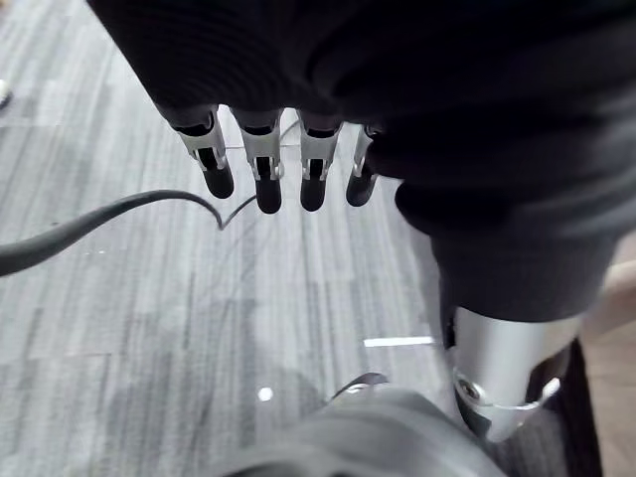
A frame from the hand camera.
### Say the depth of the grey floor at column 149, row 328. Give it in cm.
57.1

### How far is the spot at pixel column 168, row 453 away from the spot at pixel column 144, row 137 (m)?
0.687

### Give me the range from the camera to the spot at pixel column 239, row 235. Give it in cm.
64.9

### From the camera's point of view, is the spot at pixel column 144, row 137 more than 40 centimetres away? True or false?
True

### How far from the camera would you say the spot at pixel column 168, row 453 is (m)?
0.486

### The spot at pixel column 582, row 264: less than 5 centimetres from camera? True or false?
False

